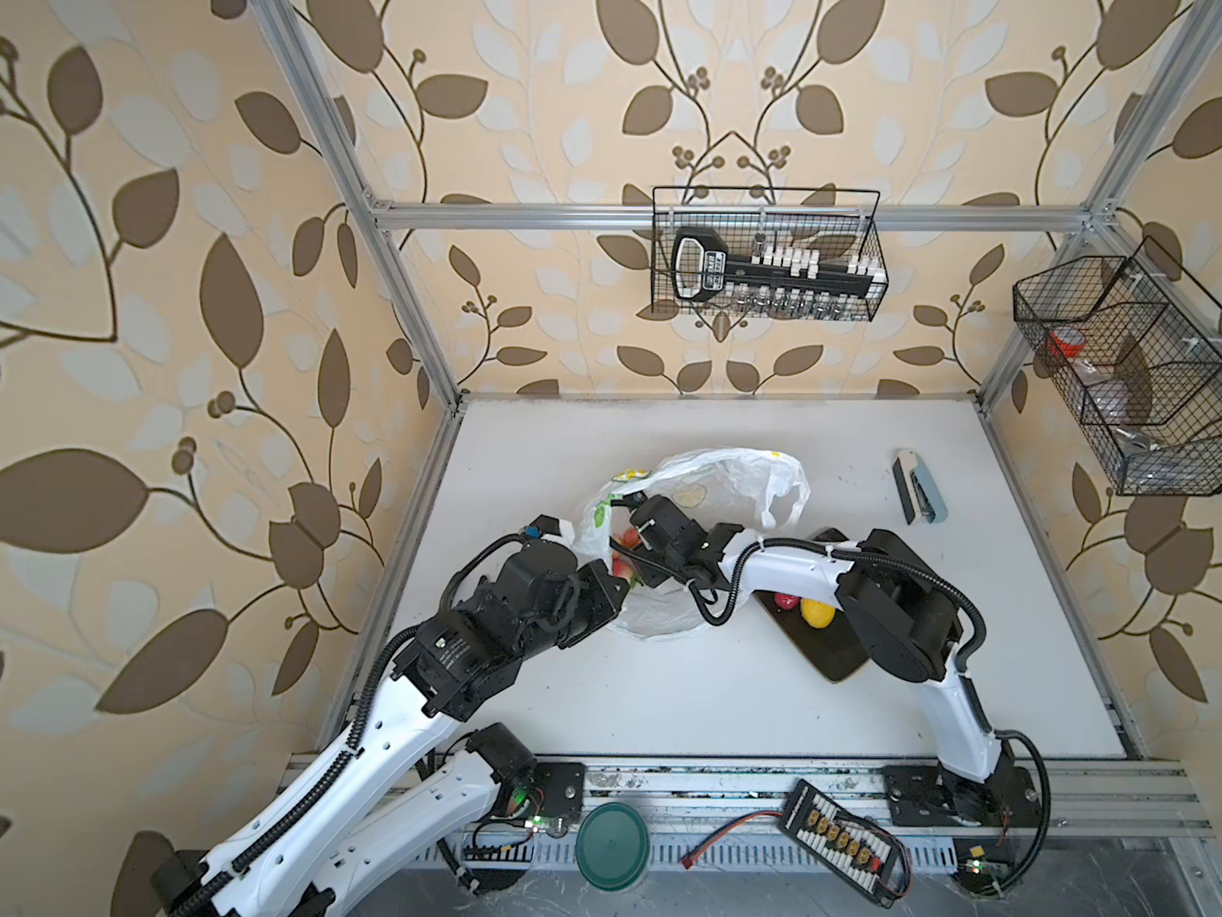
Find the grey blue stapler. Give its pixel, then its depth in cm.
(914, 485), 104.3 cm
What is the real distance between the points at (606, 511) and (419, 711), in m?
0.320
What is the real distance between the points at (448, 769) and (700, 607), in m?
0.329
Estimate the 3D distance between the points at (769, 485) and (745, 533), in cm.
8.1
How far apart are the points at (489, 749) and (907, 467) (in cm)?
83.3
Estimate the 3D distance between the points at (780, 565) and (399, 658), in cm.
37.8
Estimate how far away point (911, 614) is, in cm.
55.0
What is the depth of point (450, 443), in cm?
117.4
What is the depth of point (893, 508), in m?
1.053
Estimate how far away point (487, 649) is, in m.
0.491
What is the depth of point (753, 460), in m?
0.766
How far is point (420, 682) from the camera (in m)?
0.493
